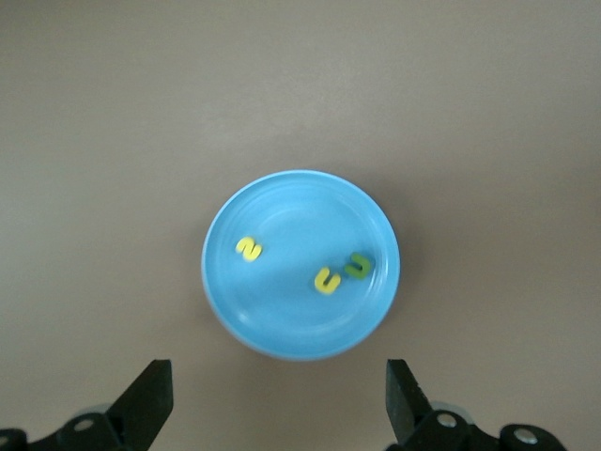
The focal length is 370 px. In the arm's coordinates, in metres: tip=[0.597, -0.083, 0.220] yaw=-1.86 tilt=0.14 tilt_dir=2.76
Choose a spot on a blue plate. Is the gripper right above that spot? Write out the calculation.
Blue plate: pixel (310, 218)
Spot straight below the gripper: (296, 241)
Error right in the image ≈ 0.015 m
Error up in the image ≈ 0.023 m
Image right, in the arm's axes = (cos(yaw), sin(yaw)) = (cos(-1.86), sin(-1.86)) = (-0.285, -0.958)
Image up, in the arm's axes = (-sin(yaw), cos(yaw)) = (0.958, -0.285)
Move = error right · image right + error up · image up = 0.015 · (-0.285, -0.958) + 0.023 · (0.958, -0.285) = (0.018, -0.021) m
New position = tip + move = (0.597, -0.083) + (0.018, -0.021) = (0.615, -0.104) m
Distance to move = √(0.018² + (-0.021)²) = 0.028 m
Lined up (within 0.02 m)? 0.028 ≥ 0.02, so no
